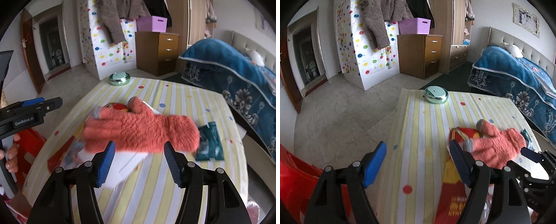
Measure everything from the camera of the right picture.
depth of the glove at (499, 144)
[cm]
about 15.7 cm
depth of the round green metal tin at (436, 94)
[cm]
about 27.8 cm
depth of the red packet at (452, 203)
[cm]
about 11.3 cm
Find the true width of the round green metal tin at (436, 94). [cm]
about 7.0 cm
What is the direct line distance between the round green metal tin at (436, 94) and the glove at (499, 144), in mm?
about 199 mm
